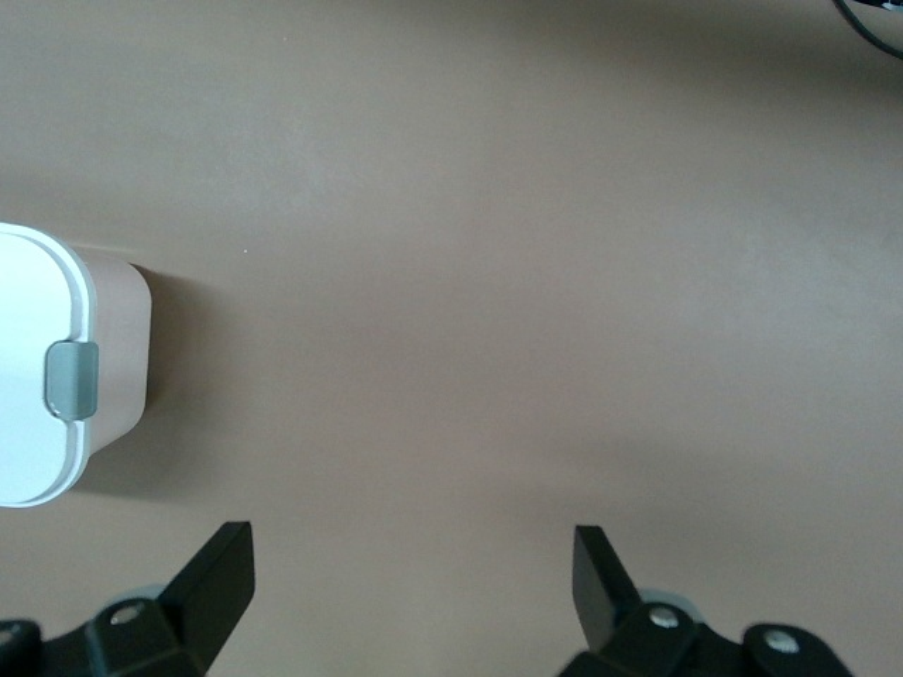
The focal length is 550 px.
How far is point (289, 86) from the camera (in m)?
0.564
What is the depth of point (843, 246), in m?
0.573
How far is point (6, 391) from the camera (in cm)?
44.7
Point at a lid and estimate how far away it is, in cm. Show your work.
Position in the image: (48, 353)
Endpoints: (49, 236), (49, 499)
Apparent size = 499 - 236 = 263 px
Physical size: about 22.5 cm
Distance = focal length * physical size / apparent size = 550 * 22.5 / 263 = 47.1 cm
